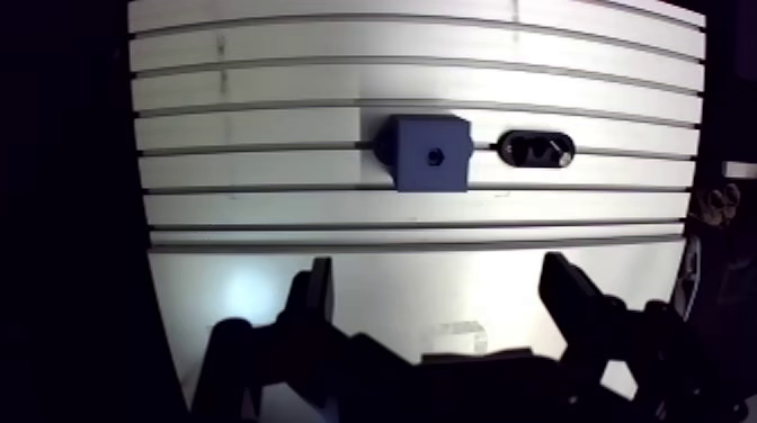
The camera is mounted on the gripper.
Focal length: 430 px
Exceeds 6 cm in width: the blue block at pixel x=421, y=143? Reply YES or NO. YES
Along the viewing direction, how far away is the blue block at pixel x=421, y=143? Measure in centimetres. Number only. 42.9
